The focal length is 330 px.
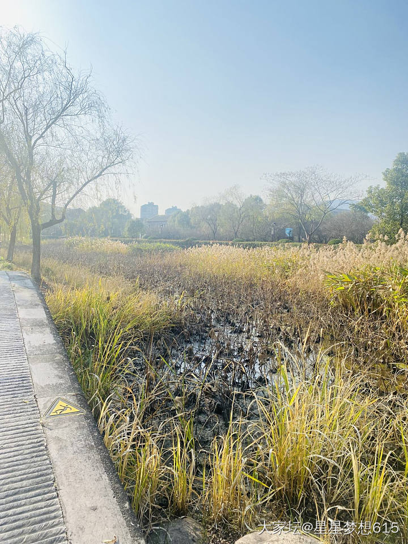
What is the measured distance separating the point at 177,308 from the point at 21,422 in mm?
3515

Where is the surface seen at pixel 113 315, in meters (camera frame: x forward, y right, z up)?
(4.54, -1.27, -0.61)

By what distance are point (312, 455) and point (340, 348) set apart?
241cm

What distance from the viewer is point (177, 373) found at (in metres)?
3.34

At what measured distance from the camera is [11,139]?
7.95 meters

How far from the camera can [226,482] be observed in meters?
1.66

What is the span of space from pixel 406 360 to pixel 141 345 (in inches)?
114

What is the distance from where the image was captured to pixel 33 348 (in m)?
2.93

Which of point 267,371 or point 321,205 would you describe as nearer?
point 267,371

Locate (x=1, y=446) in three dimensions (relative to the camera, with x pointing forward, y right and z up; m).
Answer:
(1.66, -1.03, -0.89)

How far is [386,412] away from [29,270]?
1094cm

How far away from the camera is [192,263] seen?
35.2 ft

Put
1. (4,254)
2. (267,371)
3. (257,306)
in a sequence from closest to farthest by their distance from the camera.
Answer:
1. (267,371)
2. (257,306)
3. (4,254)

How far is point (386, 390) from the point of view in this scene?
287cm

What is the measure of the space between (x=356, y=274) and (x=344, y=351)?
1.72 metres

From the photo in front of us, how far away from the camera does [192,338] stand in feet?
15.2

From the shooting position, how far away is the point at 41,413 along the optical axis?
1.96 metres

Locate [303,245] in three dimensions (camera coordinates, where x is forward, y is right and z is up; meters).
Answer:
(8.69, 2.65, 0.72)

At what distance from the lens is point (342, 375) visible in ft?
9.59

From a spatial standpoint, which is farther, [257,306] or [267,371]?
[257,306]

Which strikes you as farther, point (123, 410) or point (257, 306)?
point (257, 306)

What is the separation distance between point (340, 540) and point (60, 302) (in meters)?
4.20

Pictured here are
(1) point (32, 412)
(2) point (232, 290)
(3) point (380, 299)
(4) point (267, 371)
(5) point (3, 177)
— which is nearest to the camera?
(1) point (32, 412)
